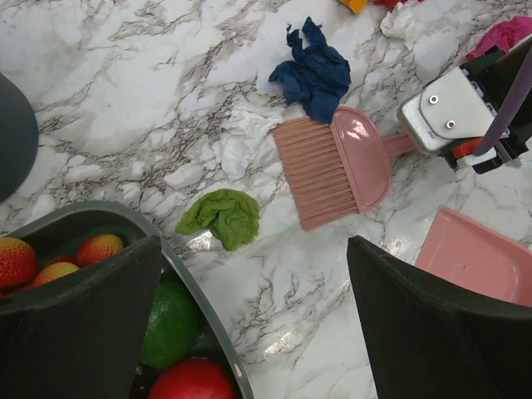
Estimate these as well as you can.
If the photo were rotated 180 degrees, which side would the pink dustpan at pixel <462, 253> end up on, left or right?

left

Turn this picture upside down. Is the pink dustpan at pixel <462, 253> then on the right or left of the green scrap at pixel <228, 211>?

left

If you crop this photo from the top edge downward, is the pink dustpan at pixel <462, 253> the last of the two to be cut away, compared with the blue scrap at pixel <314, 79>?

yes

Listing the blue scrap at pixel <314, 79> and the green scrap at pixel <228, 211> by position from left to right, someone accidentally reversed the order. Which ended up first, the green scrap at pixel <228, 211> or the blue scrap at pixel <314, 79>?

the blue scrap

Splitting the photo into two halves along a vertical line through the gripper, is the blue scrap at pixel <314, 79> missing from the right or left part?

left

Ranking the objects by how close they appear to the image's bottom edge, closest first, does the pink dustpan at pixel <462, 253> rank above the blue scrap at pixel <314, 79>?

yes

